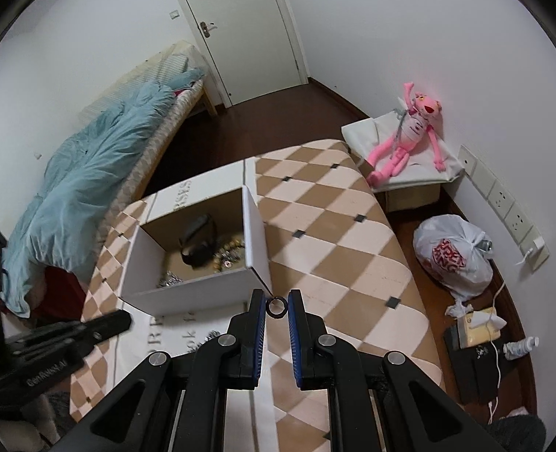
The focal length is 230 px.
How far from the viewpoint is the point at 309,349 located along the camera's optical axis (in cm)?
6.9

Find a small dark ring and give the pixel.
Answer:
(270, 307)

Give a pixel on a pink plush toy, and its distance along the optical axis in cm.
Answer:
(406,143), 67.4 cm

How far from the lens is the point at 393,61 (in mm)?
659

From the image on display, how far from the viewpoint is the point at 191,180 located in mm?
462

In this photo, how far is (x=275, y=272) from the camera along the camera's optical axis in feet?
0.874

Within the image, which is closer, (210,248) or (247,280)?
(247,280)

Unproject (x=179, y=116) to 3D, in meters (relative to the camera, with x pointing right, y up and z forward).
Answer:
(-0.580, 0.658, 1.137)

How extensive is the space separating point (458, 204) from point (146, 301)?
0.921 m

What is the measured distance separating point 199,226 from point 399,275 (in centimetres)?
24.3

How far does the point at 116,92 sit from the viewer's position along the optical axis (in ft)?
5.177

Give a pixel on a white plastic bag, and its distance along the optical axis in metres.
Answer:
(453, 260), 0.448 metres

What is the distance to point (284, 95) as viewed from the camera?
199.1 cm

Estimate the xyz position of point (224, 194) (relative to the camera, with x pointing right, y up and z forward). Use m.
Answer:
(-0.067, 0.040, 0.278)

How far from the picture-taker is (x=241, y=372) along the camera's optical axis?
6.0cm

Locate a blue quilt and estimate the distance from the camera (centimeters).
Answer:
(87,179), 46.1 centimeters

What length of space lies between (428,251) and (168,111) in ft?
4.528

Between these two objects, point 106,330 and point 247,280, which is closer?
point 106,330

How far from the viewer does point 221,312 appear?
0.249 metres

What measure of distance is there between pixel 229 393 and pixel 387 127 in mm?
988

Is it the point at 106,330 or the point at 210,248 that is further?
the point at 210,248
